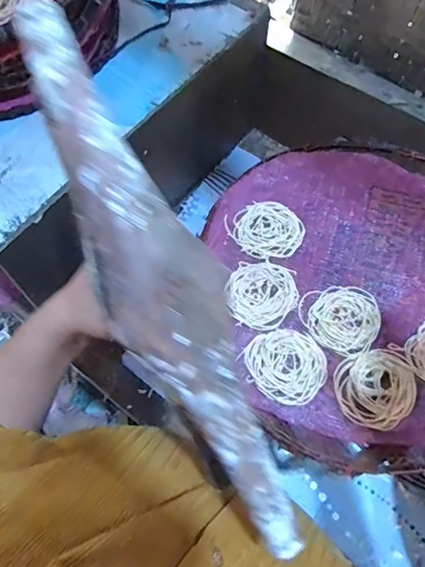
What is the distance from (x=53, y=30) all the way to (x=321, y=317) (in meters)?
0.359

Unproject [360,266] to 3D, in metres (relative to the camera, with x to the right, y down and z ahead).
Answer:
(0.166, -0.020, 0.508)

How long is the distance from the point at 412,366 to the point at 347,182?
0.754 feet

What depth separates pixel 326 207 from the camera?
1.752ft

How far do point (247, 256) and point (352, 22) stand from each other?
0.537 m

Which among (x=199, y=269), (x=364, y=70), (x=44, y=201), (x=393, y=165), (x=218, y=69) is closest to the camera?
(x=199, y=269)

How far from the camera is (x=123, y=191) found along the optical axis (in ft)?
0.761

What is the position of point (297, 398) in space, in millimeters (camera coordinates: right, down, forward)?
(82, 111, 438)

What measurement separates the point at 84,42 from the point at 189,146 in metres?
0.212

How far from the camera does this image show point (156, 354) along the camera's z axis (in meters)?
0.239

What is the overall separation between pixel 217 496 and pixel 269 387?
14.2 cm

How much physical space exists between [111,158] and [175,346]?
105mm

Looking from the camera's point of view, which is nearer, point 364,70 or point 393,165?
point 393,165

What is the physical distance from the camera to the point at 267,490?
0.838 feet

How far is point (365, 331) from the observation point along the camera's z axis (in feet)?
1.542

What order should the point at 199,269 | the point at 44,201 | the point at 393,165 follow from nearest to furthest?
the point at 199,269, the point at 44,201, the point at 393,165

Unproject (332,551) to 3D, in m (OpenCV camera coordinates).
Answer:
(0.091, 0.202, 0.346)

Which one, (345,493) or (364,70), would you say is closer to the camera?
(345,493)

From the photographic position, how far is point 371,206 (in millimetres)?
538

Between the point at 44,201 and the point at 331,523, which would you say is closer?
the point at 44,201

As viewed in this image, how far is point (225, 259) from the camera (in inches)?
19.56

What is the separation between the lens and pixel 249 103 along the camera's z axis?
2.461 ft

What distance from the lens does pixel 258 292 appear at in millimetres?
486
